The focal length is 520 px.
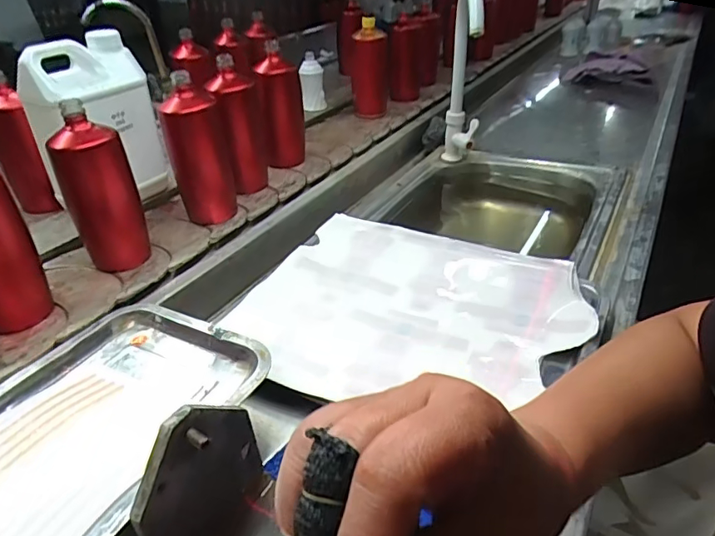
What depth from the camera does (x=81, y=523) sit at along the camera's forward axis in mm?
361

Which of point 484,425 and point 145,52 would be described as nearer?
point 484,425

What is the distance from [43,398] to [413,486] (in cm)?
43.5

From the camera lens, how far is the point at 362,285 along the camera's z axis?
0.636 metres

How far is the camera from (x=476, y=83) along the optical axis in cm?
132.4

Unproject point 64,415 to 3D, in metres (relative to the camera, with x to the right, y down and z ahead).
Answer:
(-0.247, 0.125, 0.442)

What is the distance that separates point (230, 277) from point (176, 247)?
114mm

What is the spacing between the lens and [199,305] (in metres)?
0.670

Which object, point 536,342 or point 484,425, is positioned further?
point 536,342

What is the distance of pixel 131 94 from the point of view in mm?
758

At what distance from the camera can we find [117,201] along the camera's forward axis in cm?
65.9

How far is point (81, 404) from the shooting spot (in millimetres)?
451

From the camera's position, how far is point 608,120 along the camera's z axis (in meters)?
1.263

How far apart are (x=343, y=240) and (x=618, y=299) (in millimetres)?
343

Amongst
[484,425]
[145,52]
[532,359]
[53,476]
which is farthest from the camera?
[145,52]

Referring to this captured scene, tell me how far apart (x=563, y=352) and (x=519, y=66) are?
139.6 centimetres

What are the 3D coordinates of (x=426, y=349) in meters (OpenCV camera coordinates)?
(0.069, 0.082, 0.526)

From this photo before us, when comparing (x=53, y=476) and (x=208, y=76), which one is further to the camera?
(x=208, y=76)

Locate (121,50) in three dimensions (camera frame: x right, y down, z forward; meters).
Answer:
(-0.349, -0.322, 0.774)

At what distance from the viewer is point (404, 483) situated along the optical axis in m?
0.145

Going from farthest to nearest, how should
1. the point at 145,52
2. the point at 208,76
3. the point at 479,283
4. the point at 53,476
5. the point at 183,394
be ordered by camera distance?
the point at 145,52 > the point at 208,76 > the point at 479,283 > the point at 183,394 > the point at 53,476

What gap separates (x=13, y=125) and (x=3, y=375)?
47.2 cm

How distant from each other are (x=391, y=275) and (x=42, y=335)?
39.6cm
